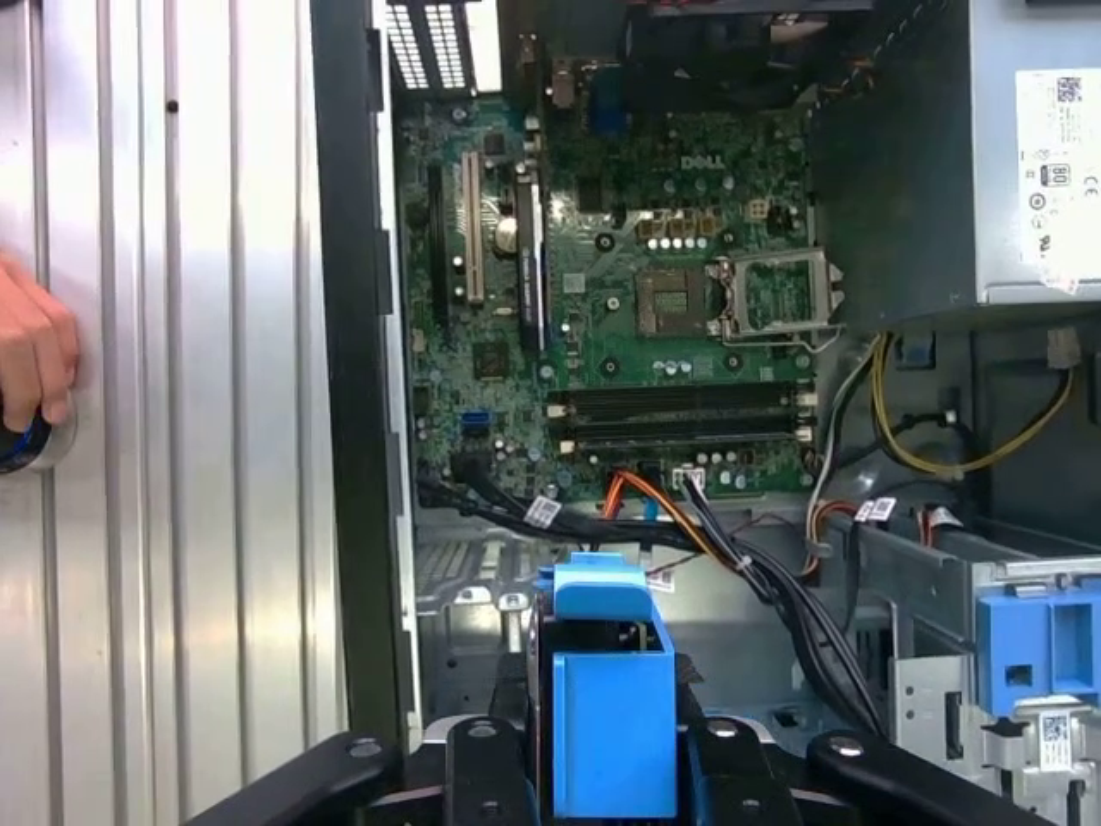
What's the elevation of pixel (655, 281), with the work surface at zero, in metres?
around 0.022 meters
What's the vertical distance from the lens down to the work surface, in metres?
around 0.437 meters
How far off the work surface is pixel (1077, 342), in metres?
around 0.107 meters
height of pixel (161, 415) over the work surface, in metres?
around 0.000 meters
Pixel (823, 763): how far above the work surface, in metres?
around 0.330 meters
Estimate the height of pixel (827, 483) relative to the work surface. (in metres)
around 0.030 meters
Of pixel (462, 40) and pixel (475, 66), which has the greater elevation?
pixel (462, 40)
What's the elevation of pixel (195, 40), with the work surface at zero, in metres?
around 0.000 meters
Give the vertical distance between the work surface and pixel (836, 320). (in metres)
around 0.044 meters
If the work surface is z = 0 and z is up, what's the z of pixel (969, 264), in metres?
around 0.161 meters
